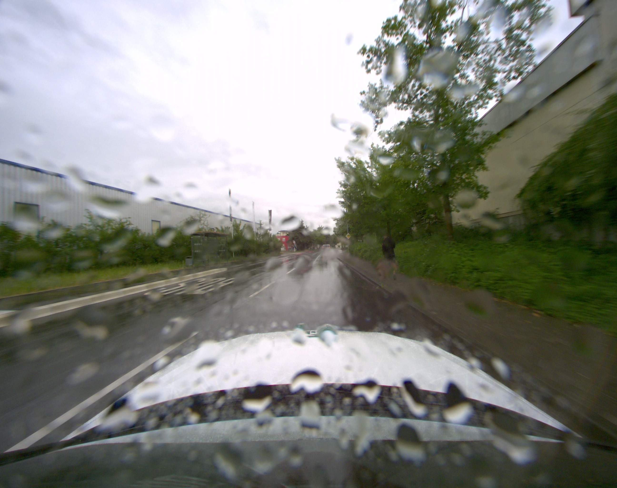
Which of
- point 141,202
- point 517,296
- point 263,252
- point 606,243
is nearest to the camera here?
point 517,296

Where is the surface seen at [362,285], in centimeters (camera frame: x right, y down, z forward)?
(186, 158, 870)

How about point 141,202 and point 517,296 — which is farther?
point 141,202

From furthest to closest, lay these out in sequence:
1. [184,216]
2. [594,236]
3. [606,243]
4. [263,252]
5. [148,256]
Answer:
[263,252] → [184,216] → [148,256] → [594,236] → [606,243]

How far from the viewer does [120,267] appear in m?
12.6

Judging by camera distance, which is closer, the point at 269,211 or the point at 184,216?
the point at 184,216

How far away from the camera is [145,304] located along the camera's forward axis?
14738mm

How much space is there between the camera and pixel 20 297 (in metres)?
7.37

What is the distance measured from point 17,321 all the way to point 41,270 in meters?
8.01

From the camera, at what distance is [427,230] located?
54.8ft

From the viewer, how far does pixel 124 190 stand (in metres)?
17.5

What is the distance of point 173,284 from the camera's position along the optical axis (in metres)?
10.1

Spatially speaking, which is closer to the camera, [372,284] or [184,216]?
[372,284]

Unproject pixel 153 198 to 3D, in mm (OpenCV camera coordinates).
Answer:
(-13892, -3825, 20110)

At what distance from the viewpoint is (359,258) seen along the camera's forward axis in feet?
77.4

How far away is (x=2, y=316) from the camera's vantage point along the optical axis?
5072 millimetres

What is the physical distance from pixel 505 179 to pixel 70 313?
17.0 metres

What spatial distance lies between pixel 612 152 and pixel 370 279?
6987 millimetres

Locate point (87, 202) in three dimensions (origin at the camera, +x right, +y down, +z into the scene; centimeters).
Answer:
(-1471, -260, 1507)

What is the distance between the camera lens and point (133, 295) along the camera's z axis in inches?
319

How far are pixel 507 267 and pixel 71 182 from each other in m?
21.8

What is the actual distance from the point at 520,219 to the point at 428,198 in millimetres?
4187

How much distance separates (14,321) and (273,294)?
19.0 feet
